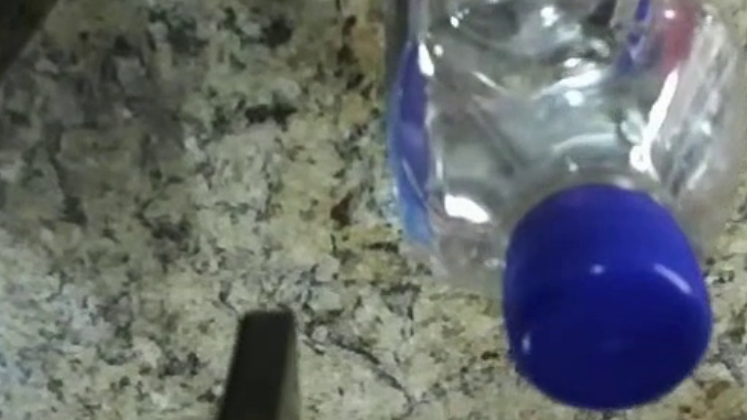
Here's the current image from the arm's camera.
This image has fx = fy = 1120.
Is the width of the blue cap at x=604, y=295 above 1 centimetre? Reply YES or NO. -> YES
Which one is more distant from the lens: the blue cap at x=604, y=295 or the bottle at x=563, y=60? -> the bottle
